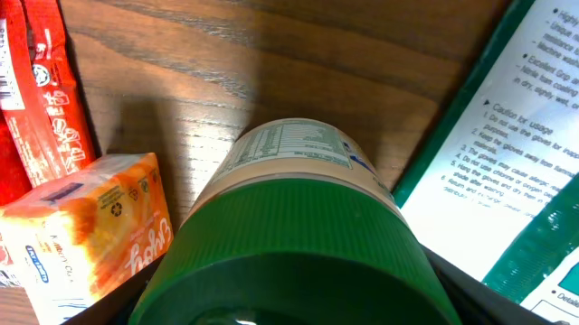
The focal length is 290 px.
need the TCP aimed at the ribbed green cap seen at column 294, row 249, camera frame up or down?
up
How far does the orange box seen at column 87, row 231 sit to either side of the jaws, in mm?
61 mm left
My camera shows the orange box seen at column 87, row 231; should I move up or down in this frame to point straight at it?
up
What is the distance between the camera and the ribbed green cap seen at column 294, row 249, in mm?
54 mm
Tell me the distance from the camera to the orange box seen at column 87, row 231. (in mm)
89 mm
